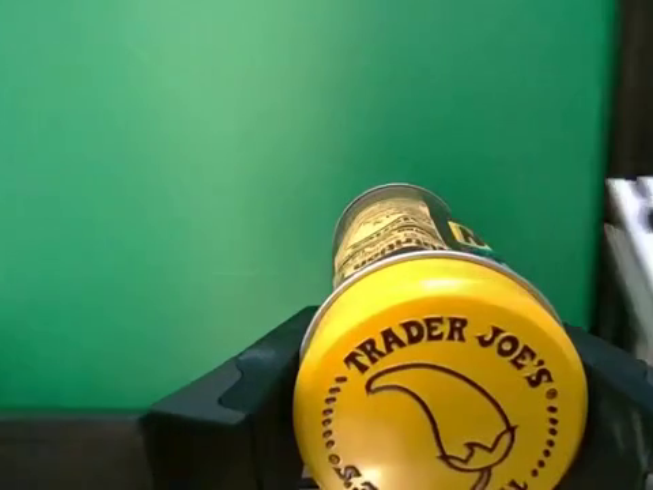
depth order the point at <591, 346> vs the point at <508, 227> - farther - the point at <508, 227>
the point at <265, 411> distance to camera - 63 millimetres
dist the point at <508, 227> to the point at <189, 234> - 128 millimetres
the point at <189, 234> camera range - 181 millimetres
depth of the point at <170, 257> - 184 millimetres
